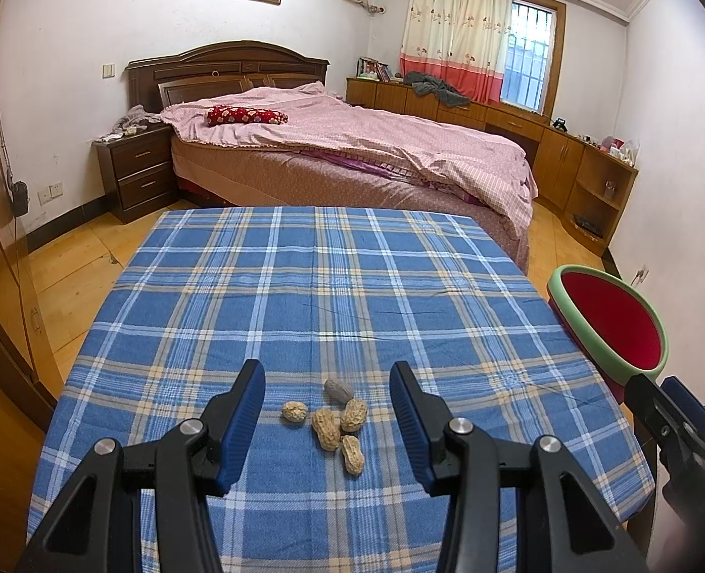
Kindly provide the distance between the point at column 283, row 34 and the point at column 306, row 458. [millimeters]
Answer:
Approximately 3115 mm
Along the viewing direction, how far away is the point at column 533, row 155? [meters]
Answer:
Approximately 2.567 m
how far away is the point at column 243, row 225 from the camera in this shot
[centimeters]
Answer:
Approximately 43.8 cm
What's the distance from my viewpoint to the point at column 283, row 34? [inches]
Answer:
Approximately 82.1 in
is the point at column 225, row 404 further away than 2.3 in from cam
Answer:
Yes
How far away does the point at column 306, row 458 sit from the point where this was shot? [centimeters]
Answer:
Approximately 19.1 cm
